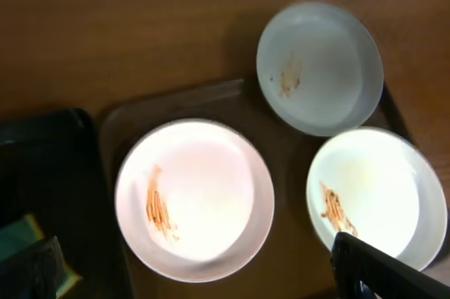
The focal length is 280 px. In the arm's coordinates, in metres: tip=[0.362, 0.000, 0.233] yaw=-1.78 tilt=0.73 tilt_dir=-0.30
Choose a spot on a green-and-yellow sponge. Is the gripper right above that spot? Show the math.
Green-and-yellow sponge: pixel (10, 241)
Going straight down, the gripper lands at: (180, 235)
Gap right in the image: about -0.188 m
Gap up in the image: about -0.009 m
Image right, in the arm's axes = (cos(yaw), sin(yaw)) = (cos(-1.78), sin(-1.78)) = (-0.208, -0.978)
Image up, in the arm's axes = (-sin(yaw), cos(yaw)) = (0.978, -0.208)
Move = gap right * image right + gap up * image up = -0.188 * (-0.208, -0.978) + (-0.009) * (0.978, -0.208) = (0.030, 0.186) m
Goal = tip + move = (0.362, 0.000) + (0.030, 0.186) = (0.392, 0.186) m
Distance to move = sqrt(0.030^2 + 0.186^2) = 0.188 m
Lined up (within 0.02 m)? 0.188 >= 0.02, so no
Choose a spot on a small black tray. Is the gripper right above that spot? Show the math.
Small black tray: pixel (12, 160)
Going straight down, the gripper lands at: (180, 235)
Gap right in the image: about -0.208 m
Gap up in the image: about 0.085 m
Image right, in the arm's axes = (cos(yaw), sin(yaw)) = (cos(-1.78), sin(-1.78)) = (-0.208, -0.978)
Image up, in the arm's axes = (-sin(yaw), cos(yaw)) = (0.978, -0.208)
Move = gap right * image right + gap up * image up = -0.208 * (-0.208, -0.978) + 0.085 * (0.978, -0.208) = (0.126, 0.186) m
Goal = tip + move = (0.362, 0.000) + (0.126, 0.186) = (0.488, 0.186) m
Distance to move = sqrt(0.126^2 + 0.186^2) = 0.225 m
Lined up (within 0.02 m)? 0.225 >= 0.02, so no
